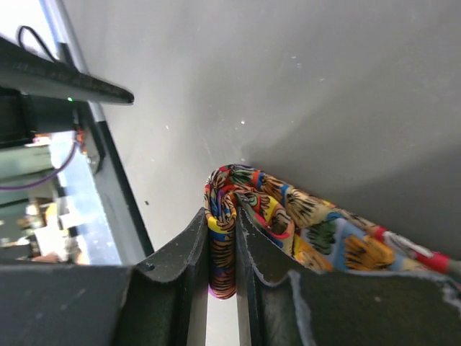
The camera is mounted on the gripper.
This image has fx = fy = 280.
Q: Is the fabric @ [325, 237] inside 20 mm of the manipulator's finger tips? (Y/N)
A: N
